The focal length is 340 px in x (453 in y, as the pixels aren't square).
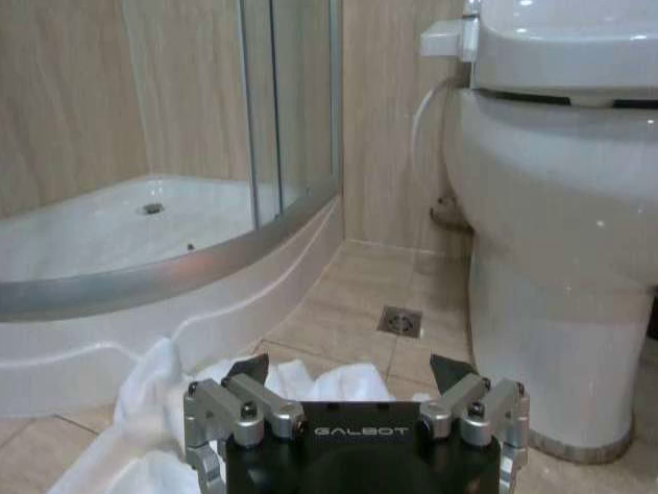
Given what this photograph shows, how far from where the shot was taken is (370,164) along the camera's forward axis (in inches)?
43.66

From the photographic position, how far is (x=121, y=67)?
130.0 centimetres

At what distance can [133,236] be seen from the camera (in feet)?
3.36

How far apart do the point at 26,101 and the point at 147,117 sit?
15.15 inches

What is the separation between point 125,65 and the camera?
1.31m

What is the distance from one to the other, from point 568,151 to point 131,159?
1475 mm

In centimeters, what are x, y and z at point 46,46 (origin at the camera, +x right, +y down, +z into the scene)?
(-88.0, -46.8, 106.4)

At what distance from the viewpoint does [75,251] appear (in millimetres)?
926

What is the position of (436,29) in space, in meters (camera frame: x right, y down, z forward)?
(0.190, -0.288, 0.596)

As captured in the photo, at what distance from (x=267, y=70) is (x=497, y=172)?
52.3 cm

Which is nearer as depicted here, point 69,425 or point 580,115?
point 580,115

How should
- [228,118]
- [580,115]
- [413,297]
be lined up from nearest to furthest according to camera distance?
[580,115] → [413,297] → [228,118]

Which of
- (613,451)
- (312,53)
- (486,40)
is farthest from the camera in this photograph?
(312,53)

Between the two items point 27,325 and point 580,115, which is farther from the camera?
point 27,325

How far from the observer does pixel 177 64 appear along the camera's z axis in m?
1.25

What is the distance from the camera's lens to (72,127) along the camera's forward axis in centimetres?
115.5

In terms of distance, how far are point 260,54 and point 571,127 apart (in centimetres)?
59.9

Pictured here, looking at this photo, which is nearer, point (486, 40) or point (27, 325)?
point (486, 40)

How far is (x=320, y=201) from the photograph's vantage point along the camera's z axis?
1.05 meters

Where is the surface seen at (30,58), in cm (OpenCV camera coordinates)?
(-89.9, -42.5, 103.1)

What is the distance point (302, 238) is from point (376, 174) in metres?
0.33

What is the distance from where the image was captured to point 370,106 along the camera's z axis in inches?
42.00

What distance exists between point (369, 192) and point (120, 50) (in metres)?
1.03
